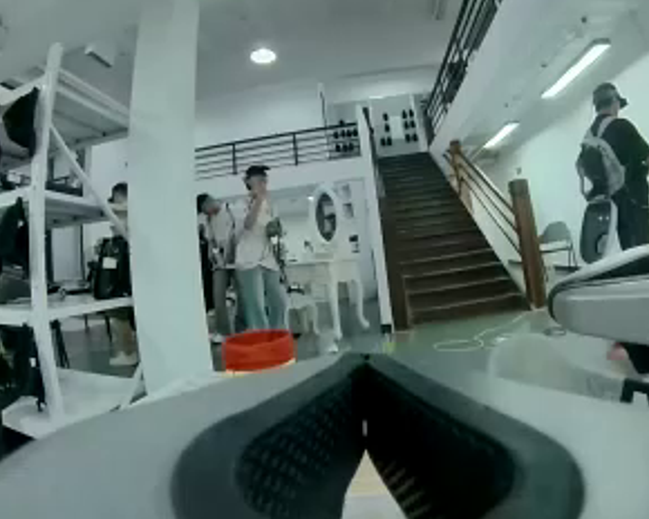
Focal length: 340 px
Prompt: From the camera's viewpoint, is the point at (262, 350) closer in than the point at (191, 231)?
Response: yes

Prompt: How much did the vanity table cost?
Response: Can't tell its price from the photo.

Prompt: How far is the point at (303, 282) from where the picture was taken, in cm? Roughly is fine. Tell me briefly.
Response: It's about 345 cm away.

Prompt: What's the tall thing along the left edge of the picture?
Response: It's a white shelving rack with dark bags and other items on it.

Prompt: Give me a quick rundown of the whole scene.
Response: It's a bright indoor space with white walls, a dark staircase going up to a railed upper level, and a white rack of bags on the left. Several people are standing around, including one with a backpack on the right, and there's a white vanity table with an oval mirror near the stairs. The dark gripper jaws fill the bottom of the frame.

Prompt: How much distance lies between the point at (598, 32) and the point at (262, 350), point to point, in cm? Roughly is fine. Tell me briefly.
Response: They're about 387 cm apart.

